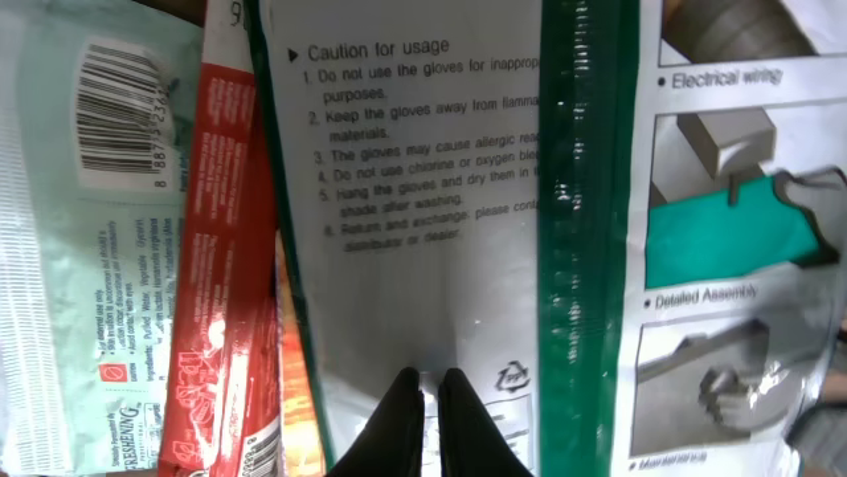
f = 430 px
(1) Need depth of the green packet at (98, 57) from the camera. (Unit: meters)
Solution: 0.079 meters
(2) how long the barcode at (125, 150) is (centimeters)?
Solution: 2.7 centimeters
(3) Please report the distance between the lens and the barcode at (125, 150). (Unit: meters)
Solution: 0.082 meters
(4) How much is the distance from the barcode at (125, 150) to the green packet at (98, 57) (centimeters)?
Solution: 1.7 centimeters
